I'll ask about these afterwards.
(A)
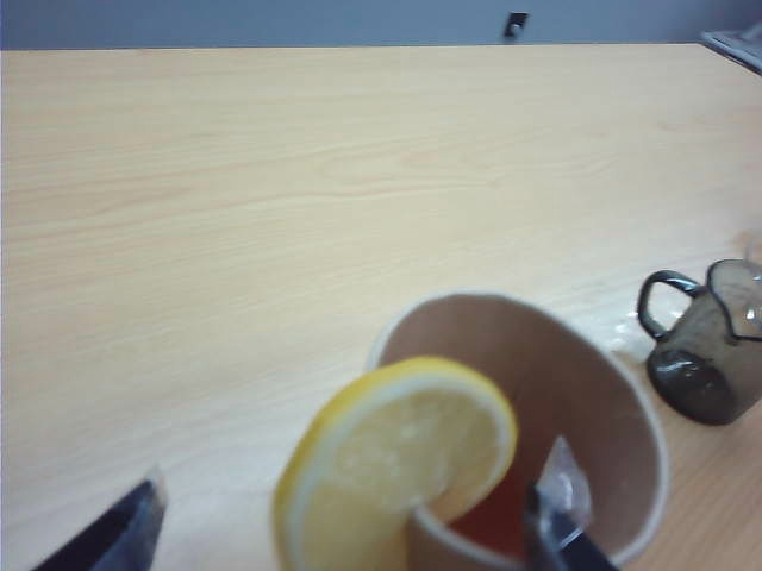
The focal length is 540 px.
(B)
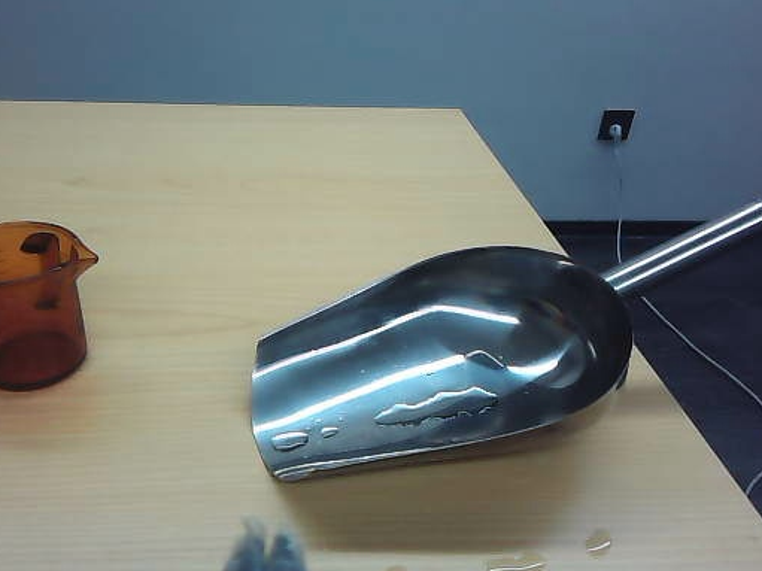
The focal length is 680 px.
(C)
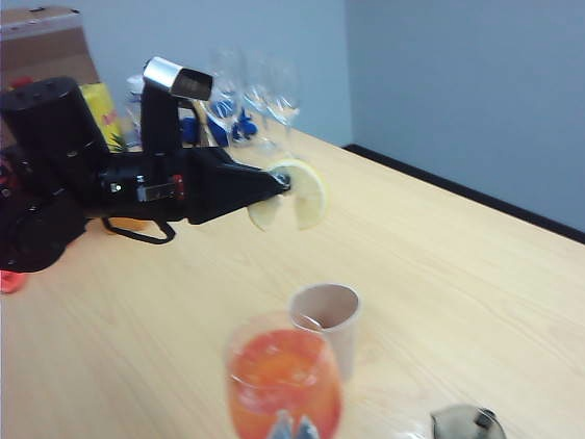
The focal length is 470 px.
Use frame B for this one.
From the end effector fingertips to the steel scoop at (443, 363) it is 8.2 inches.
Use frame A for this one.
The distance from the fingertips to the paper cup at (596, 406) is 3.3 inches.
